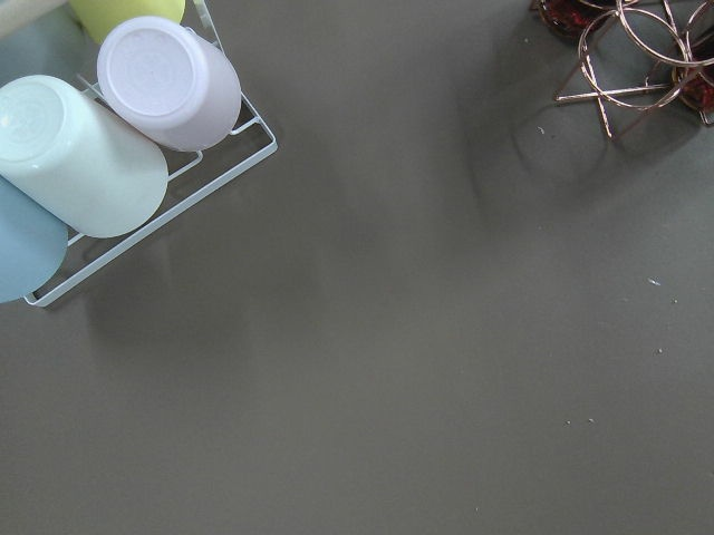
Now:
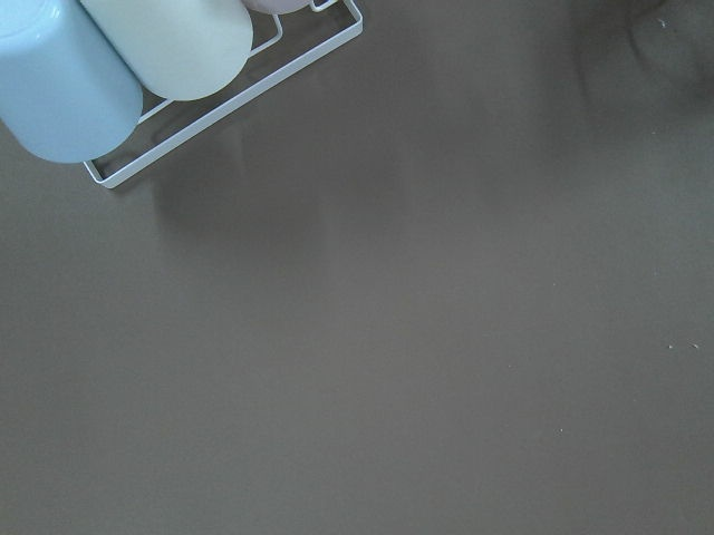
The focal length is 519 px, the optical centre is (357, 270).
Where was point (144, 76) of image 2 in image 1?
[66, 222]
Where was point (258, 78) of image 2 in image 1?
[183, 196]
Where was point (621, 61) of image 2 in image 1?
[509, 166]
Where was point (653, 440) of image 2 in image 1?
[560, 511]
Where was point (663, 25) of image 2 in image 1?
[542, 132]
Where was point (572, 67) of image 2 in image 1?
[466, 173]
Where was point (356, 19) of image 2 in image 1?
[271, 139]
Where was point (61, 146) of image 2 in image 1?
out of view
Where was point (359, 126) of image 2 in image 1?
[278, 235]
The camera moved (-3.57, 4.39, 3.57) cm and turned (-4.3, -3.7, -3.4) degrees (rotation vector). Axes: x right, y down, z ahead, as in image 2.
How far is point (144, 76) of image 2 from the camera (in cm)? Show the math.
In image 1: (66, 222)
Lens distortion: small
With the camera's turn undone = (66, 222) rotated by (4.3, 3.7, 3.4) degrees = (110, 169)
Disparity in y = 169 - 76 = 93 px
Pixels from centre = 169 - 270 = -101 px
Depth = (focal length × move down - pixels from centre × move ahead) / disparity = (519 × 4.39 - (-101) × 3.57) / 93 = (2278.41 - (-360.57)) / 93 = 2638.98 / 93 = 28.4 cm
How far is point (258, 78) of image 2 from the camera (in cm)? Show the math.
In image 1: (183, 196)
Lens distortion: small
With the camera's turn undone = (183, 196) rotated by (4.3, 3.7, 3.4) degrees = (223, 148)
Disparity in y = 148 - 78 = 70 px
Pixels from centre = 148 - 270 = -122 px
Depth = (focal length × move down - pixels from centre × move ahead) / disparity = (519 × 4.39 - (-122) × 3.57) / 70 = (2278.41 - (-435.54)) / 70 = 2713.95 / 70 = 38.8 cm
